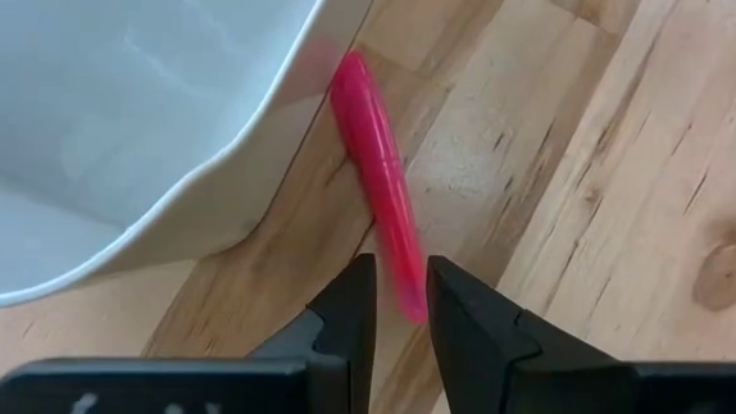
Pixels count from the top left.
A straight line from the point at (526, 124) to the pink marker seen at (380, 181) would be 56 mm long.
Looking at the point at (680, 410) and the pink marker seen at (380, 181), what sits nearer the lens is the point at (680, 410).
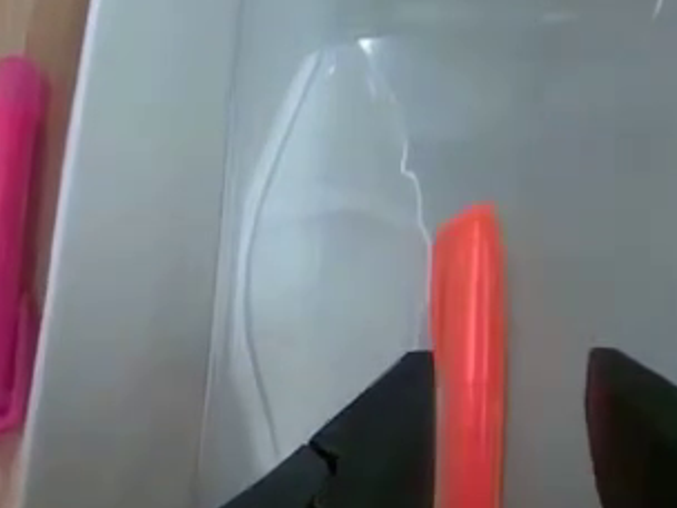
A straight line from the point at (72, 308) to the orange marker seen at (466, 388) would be 64 mm long.
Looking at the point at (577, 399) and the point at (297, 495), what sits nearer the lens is the point at (297, 495).
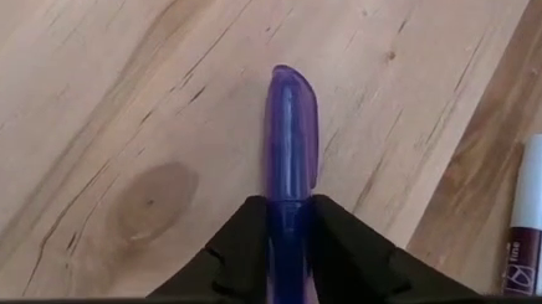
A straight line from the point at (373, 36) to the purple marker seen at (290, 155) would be 38 mm long.
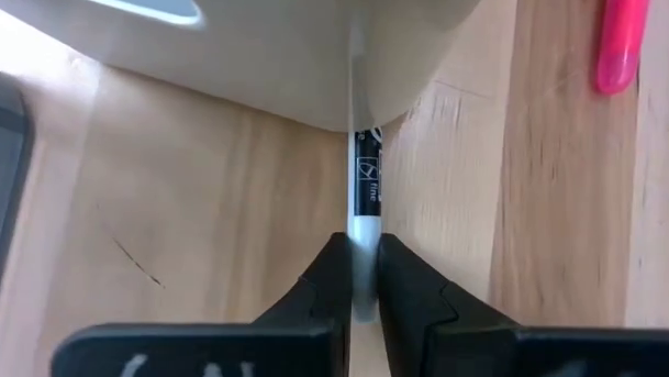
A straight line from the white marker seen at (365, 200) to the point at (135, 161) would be 75 mm long.
